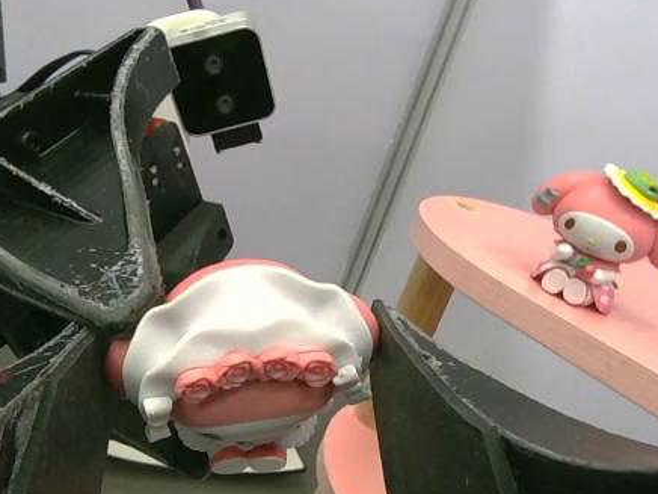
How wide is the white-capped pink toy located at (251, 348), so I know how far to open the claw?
Around 4.9 cm across.
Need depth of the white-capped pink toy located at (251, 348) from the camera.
Roughly 10.9 cm from the viewpoint.
